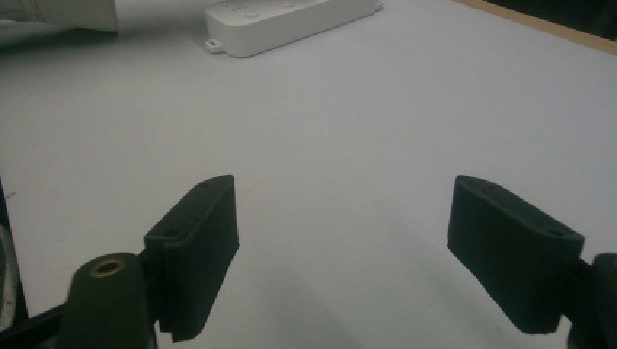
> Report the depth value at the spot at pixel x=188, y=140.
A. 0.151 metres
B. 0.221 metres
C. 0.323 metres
B
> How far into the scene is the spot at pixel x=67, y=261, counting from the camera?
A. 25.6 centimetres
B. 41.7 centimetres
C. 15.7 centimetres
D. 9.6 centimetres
C
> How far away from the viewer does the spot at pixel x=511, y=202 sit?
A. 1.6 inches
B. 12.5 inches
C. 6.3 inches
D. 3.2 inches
D
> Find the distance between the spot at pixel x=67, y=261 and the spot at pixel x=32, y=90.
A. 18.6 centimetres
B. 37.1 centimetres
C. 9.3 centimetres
A
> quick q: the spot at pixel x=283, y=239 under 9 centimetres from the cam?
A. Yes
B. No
B
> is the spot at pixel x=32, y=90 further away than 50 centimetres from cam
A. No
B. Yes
A
